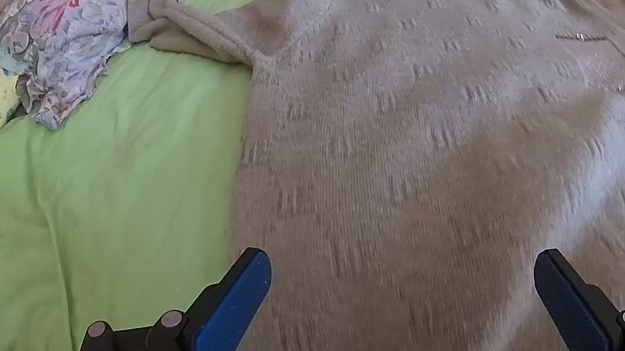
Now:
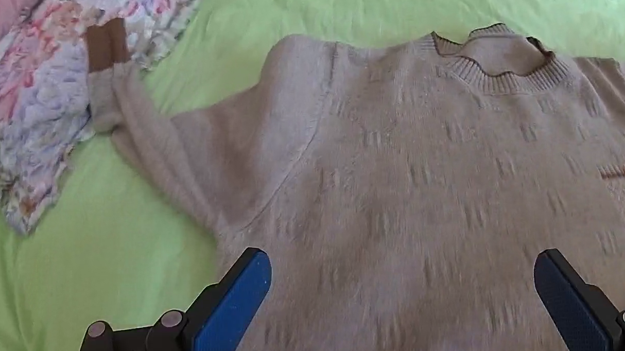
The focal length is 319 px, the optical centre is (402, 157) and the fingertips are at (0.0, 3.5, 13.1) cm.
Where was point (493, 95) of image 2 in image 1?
out of view
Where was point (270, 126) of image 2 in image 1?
out of view
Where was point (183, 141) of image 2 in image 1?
[223, 20]
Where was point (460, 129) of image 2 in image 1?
[438, 2]
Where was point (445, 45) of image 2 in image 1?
out of view
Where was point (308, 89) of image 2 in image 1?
out of view
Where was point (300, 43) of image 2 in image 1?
out of view
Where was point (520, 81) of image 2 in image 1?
out of view
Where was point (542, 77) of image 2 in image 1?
out of view
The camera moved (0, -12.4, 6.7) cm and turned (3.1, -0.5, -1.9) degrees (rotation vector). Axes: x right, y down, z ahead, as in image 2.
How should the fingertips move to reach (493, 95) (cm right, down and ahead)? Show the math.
Same point in image 1: out of view, so can't triangulate
Depth ≈ 27.7 cm
Right of the camera ≈ 8.3 cm
Down from the camera ≈ -5.6 cm
Offset = (right, down, depth) - fingertips = (8.3, -5.6, 27.7) - (0.0, 3.5, 13.1) = (8.3, -9.1, 14.6) cm
Between the fingers? no
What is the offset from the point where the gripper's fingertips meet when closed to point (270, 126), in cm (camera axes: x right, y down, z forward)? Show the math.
Same point in image 1: out of view, so can't triangulate
Depth ≈ 22.1 cm
Right of the camera ≈ -9.8 cm
Down from the camera ≈ -2.3 cm
Offset = (right, down, depth) - fingertips = (-9.8, -2.3, 22.1) - (0.0, 3.5, 13.1) = (-9.8, -5.8, 9.0) cm
Between the fingers? no
